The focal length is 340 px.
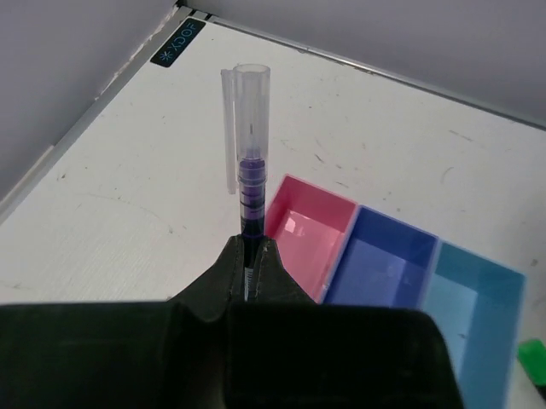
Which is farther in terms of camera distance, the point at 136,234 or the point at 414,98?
the point at 414,98

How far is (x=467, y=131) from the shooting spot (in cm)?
42.7

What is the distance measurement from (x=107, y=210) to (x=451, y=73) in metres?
0.50

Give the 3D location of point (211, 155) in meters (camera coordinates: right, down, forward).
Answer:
(-0.068, -0.064, 0.413)

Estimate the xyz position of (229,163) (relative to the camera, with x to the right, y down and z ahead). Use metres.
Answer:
(-0.042, -0.052, 0.388)

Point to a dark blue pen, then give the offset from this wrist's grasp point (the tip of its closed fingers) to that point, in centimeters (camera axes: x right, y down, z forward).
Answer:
(250,183), offset (0.0, -2.5, -3.4)

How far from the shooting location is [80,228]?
1.219 feet

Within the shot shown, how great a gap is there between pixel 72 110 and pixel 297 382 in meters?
0.52

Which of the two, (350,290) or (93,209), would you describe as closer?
(350,290)

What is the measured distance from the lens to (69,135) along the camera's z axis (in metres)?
0.43

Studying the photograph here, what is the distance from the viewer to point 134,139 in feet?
1.39

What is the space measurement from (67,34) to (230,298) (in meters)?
0.45

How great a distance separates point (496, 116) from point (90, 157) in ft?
1.72

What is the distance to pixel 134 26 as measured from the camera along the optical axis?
0.49 m

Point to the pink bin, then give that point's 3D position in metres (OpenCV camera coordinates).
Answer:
[299,234], at (0.035, 0.029, 0.363)

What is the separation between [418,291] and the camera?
11.03 inches

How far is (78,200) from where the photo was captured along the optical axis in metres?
0.39

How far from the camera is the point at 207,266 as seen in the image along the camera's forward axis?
0.35 metres

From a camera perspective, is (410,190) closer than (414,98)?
Yes
